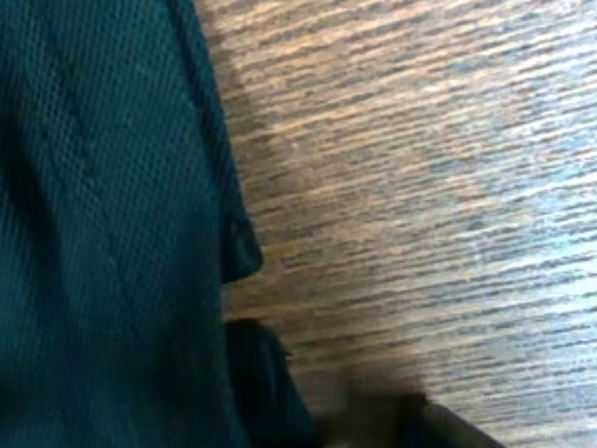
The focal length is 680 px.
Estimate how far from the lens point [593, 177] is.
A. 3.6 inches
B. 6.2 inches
A
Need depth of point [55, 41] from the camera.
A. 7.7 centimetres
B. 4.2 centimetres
A
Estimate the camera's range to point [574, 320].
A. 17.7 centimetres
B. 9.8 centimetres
B
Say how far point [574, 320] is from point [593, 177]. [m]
0.020 metres
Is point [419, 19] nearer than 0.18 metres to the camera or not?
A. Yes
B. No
A
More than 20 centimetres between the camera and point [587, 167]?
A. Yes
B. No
B
